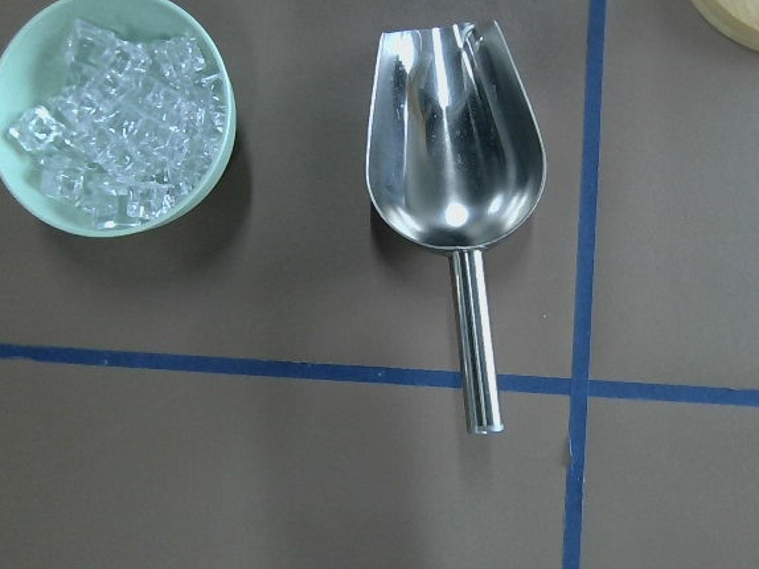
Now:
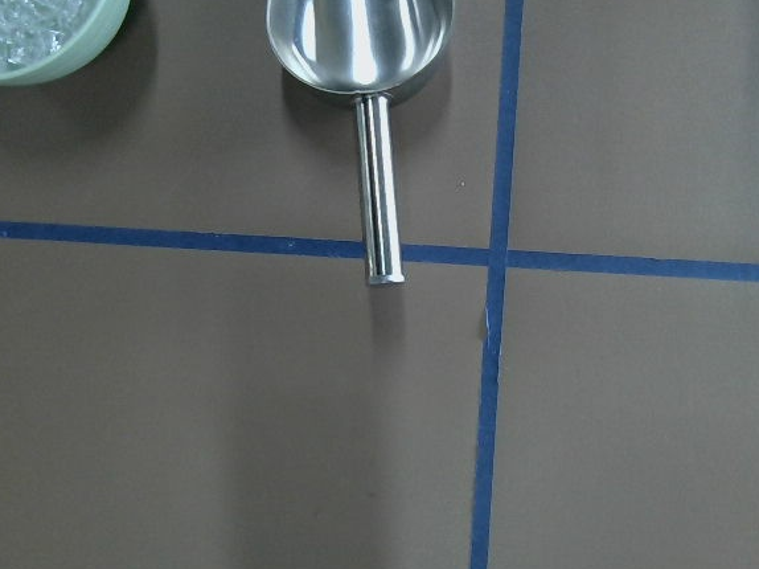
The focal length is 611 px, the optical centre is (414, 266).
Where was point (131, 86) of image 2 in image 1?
[227, 222]
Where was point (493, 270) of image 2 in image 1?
[575, 399]
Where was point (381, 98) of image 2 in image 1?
[477, 251]
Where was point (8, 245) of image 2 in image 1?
[108, 374]
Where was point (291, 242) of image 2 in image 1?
[380, 372]
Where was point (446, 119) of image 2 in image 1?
[528, 254]
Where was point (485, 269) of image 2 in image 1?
[568, 398]
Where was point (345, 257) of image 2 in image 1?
[432, 386]
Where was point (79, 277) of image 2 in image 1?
[177, 405]
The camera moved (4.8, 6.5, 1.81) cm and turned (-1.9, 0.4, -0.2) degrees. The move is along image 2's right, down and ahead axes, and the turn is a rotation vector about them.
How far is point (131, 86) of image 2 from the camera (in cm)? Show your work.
Same point in image 1: (227, 222)
Lens distortion: small
With the camera's turn undone = (227, 222) rotated by (1.9, -0.4, 0.2) degrees = (222, 201)
Shift in y = 201 - 86 = 115 px
Pixels from centre = 201 - 266 = -65 px
Depth = (focal length * move down - pixels from centre * move ahead) / shift = (611 * 6.5 - (-65) * 1.81) / 115 = (3971.5 - (-117.65)) / 115 = 4089.15 / 115 = 35.6 cm
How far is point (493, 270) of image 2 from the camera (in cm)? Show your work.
Same point in image 1: (575, 399)
Lens distortion: small
With the camera's turn undone = (575, 399) rotated by (1.9, -0.4, 0.2) degrees = (569, 378)
Shift in y = 378 - 270 = 108 px
Pixels from centre = 378 - 266 = 112 px
Depth = (focal length * move down - pixels from centre * move ahead) / shift = (611 * 6.5 - 112 * 1.81) / 108 = (3971.5 - 202.72) / 108 = 3768.78 / 108 = 34.9 cm
